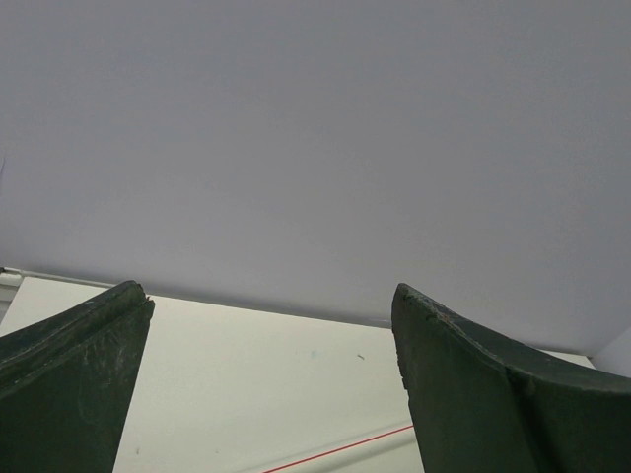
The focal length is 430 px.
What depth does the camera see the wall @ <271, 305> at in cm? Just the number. 70.6
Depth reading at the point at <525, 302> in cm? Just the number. 81.1
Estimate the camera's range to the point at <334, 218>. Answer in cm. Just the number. 61.3
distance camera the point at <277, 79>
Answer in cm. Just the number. 47.5
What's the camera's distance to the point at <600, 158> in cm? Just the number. 62.5
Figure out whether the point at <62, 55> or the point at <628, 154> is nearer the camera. point at <62, 55>
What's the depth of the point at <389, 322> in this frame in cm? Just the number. 78.7
